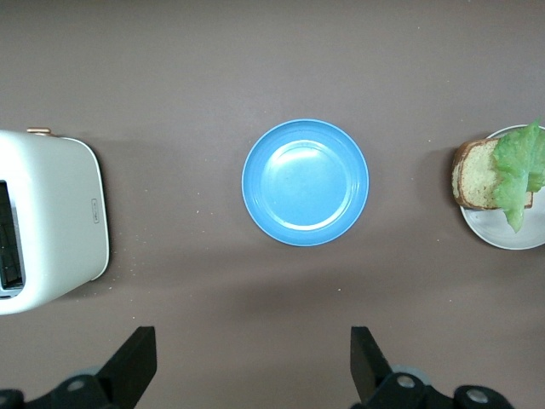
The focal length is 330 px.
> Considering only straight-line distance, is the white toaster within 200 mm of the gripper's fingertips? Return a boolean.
false
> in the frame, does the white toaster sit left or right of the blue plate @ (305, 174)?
left
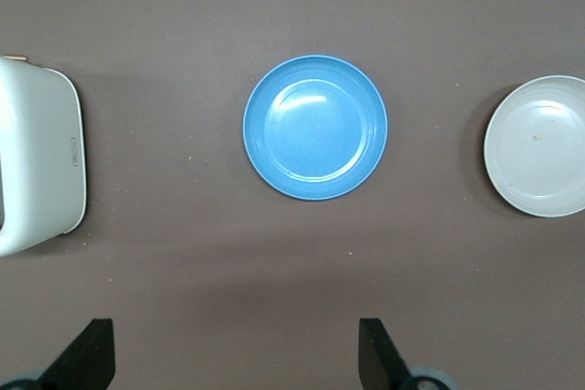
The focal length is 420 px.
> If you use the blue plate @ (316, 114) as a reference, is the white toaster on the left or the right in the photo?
left
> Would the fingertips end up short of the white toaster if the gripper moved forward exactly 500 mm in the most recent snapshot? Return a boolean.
false
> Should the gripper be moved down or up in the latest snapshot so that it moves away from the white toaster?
down
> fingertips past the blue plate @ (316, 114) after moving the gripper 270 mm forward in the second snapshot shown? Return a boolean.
false
